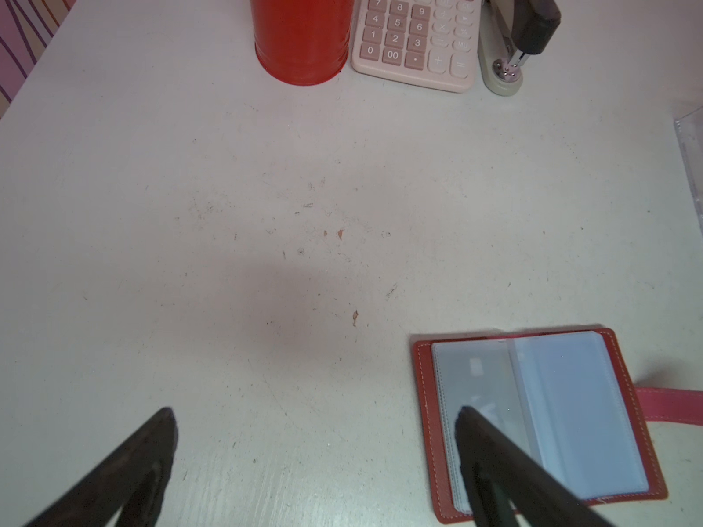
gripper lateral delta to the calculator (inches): right by 3.7
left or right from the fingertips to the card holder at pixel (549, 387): right
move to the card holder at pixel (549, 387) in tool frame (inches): right by 6.5, down by 3.2, forward by 3.3
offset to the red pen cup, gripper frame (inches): left by 0.4, up by 5.3, forward by 8.7
